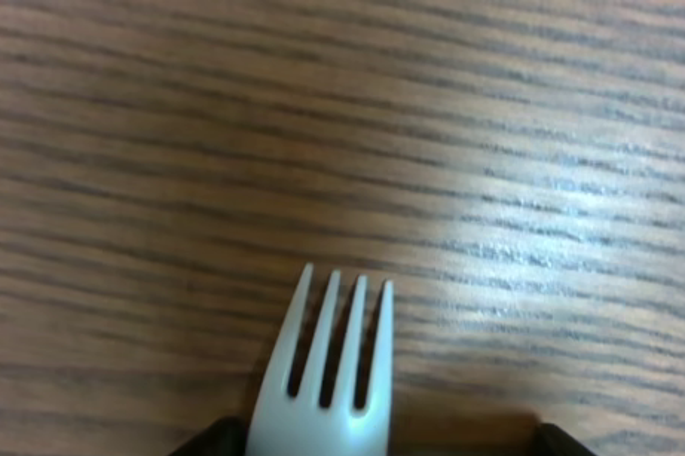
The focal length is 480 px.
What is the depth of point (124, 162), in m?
0.091
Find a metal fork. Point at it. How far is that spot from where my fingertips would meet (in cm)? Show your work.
Where the fingertips would meet: pixel (384, 439), depth ~ 9.5 cm
Metal fork: pixel (317, 447), depth ~ 8.9 cm
Forward = object depth - fingertip depth = 8.9 - 9.5 = -0.6 cm
Right of the fingertips ~ -1.2 cm
Down from the fingertips ~ -0.1 cm
Straight-line distance = sqrt(forward**2 + right**2 + down**2) = sqrt((-0.6)**2 + (-1.2)**2 + (-0.1)**2) = 1.3 cm
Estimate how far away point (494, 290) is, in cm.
9.4
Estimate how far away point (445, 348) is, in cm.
9.6
